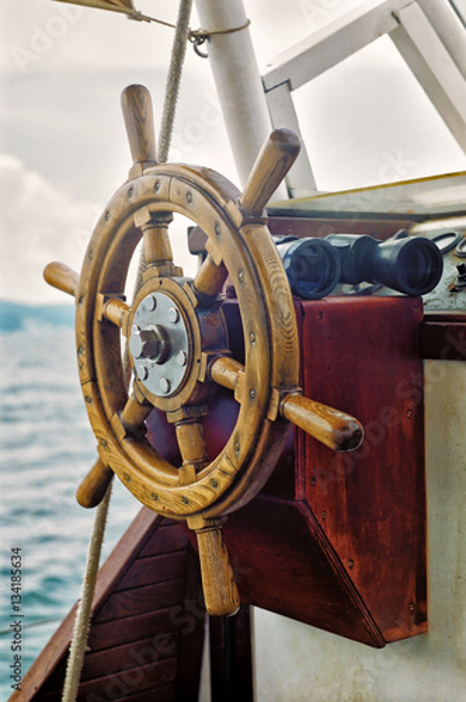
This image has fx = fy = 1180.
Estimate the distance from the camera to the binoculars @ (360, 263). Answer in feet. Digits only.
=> 4.9
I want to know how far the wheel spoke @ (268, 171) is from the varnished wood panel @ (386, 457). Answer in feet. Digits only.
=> 1.4
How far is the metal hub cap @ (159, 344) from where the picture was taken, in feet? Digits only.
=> 4.6
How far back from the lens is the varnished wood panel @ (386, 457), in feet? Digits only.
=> 5.0
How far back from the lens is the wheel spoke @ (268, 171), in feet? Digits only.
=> 4.2
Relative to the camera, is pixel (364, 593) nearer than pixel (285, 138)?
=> No.
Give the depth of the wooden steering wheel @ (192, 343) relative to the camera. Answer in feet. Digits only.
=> 4.6
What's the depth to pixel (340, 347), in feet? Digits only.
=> 4.7
